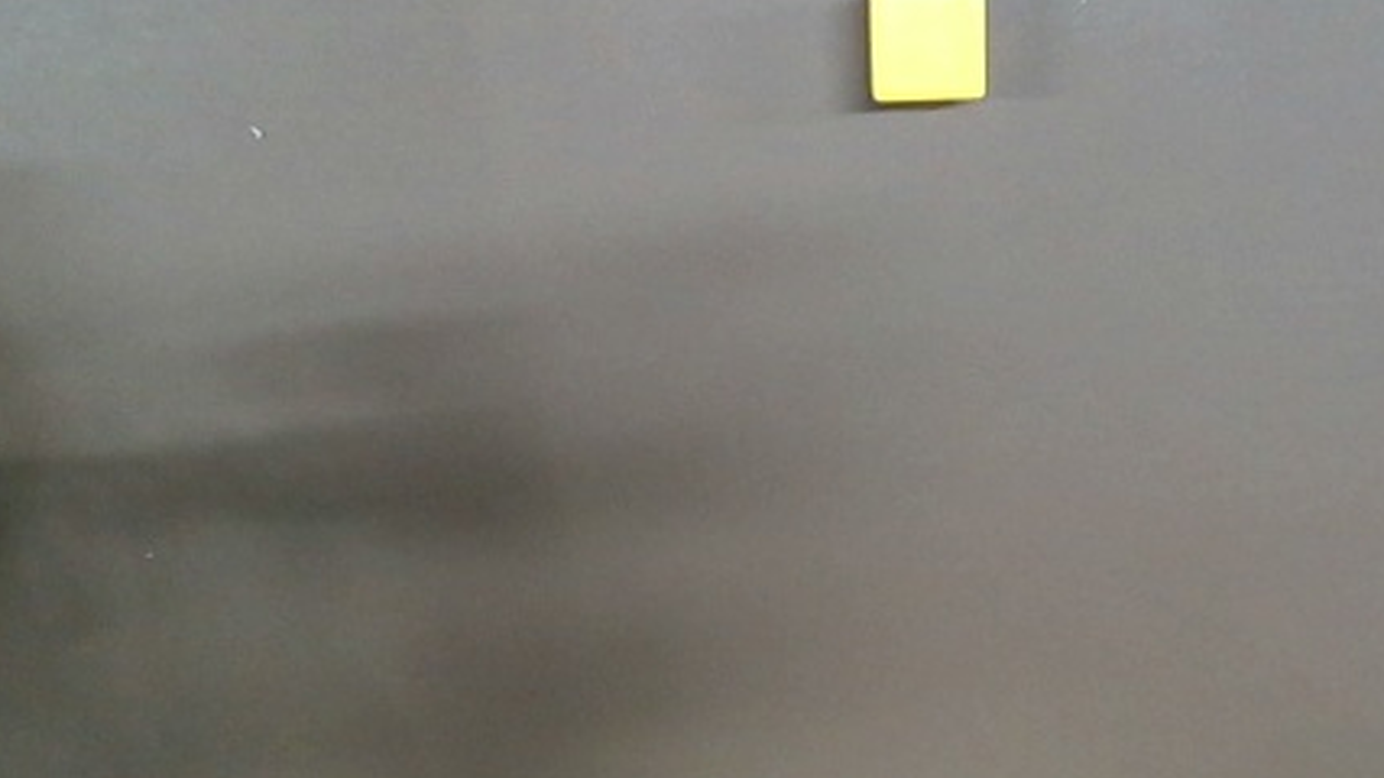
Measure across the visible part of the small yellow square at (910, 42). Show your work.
Actual size ~ 5.2 cm
Edges: (870, 42), (983, 42)
Size in pixels = 983 - 870 = 113 px
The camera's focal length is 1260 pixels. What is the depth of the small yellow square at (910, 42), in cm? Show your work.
Distance from the camera = focal length * actual size / size in pixels = 1260 * 5.2 / 113 = 58.0 cm
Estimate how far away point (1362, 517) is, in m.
0.653
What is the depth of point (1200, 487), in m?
0.650
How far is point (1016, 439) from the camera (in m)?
0.644
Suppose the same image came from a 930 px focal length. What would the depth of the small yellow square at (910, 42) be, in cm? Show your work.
Distance from the camera = focal length * actual size / size in pixels = 930 * 5.2 / 113 = 42.8 cm
